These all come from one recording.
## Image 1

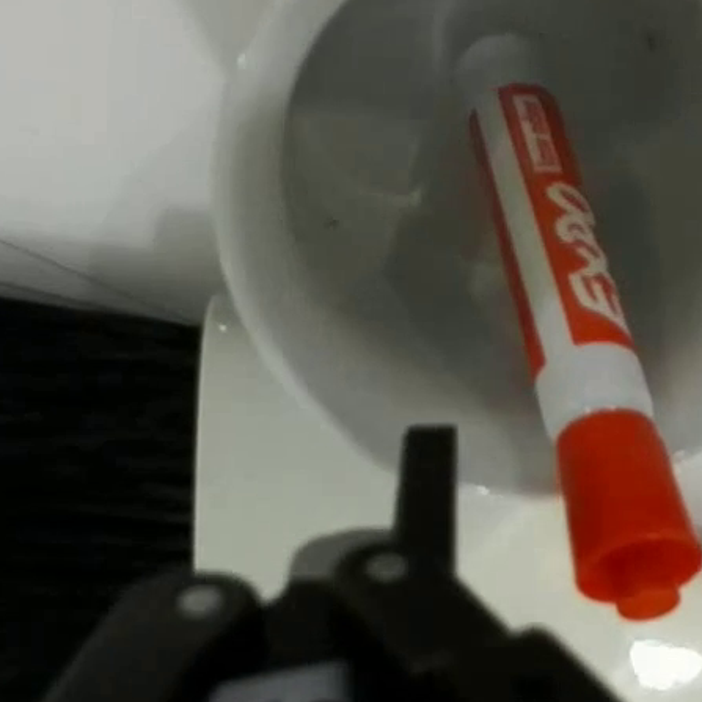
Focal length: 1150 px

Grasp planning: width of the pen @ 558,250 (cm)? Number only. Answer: 1.7
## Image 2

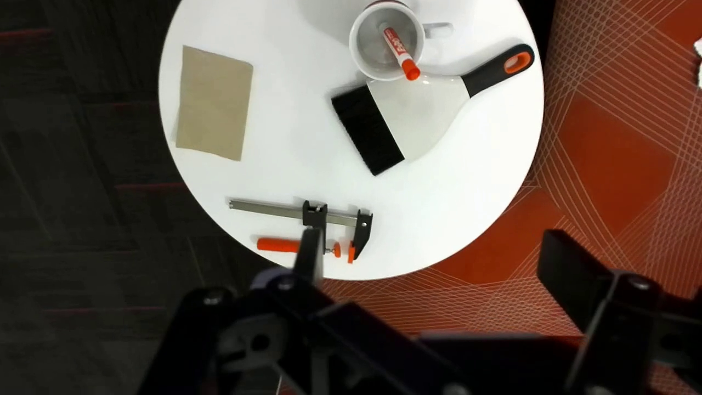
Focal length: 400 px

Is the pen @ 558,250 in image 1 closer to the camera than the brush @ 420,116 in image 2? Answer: yes
